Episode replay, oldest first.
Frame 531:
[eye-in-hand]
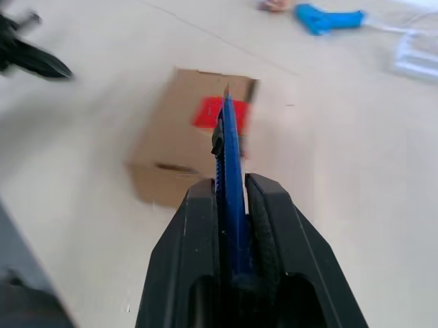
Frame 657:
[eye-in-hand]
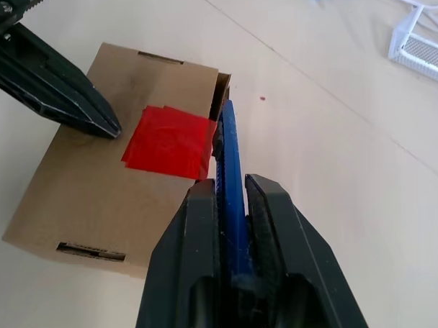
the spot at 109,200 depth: 5.9 inches
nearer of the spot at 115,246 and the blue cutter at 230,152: The blue cutter at 230,152
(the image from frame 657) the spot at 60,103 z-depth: 5.9 inches
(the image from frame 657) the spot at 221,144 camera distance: 4.3 inches
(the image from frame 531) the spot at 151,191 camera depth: 10.9 inches
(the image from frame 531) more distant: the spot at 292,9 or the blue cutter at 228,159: The spot at 292,9
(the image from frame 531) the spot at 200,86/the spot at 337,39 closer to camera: The spot at 200,86
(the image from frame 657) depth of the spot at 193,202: 2.9 inches
